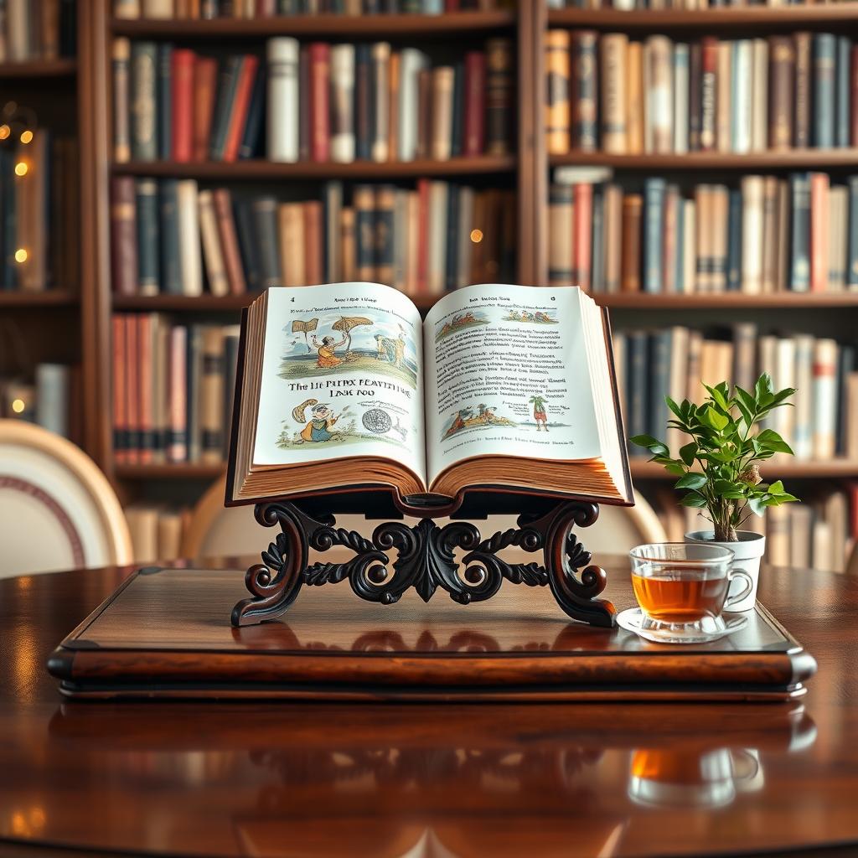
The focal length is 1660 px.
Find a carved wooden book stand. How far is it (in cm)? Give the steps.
Position in the image: (426, 553)
Edges: (248, 569), (587, 553)
Apparent size = sqrt((587 - 248)^2 + (569 - 553)^2) = 339 px
Physical size ≈ 32.6 cm
Distance from the camera = focal length * physical size / apparent size = 1660 * 32.6 / 339 = 159.6 cm
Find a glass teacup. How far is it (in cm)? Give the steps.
Position in the image: (684, 587)
Edges: (632, 580), (746, 596)
Apparent size = sqrt((746 - 632)^2 + (596 - 580)^2) = 115 px
Physical size ≈ 10.6 cm
Distance from the camera = focal length * physical size / apparent size = 1660 * 10.6 / 115 = 153.0 cm
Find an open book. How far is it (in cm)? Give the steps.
Position in the image: (426, 393)
Edges: (238, 393), (615, 396)
Apparent size = sqrt((615 - 238)^2 + (396 - 393)^2) = 377 px
Physical size ≈ 36.6 cm
Distance from the camera = focal length * physical size / apparent size = 1660 * 36.6 / 377 = 161.2 cm
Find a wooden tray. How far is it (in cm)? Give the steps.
Position in the image: (398, 649)
Edges: (69, 639), (815, 665)
Apparent size = sqrt((815 - 69)^2 + (665 - 639)^2) = 746 px
Physical size ≈ 67.0 cm
Distance from the camera = focal length * physical size / apparent size = 1660 * 67.0 / 746 = 149.1 cm
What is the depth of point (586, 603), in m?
1.586
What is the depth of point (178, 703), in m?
1.472
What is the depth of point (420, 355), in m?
1.675
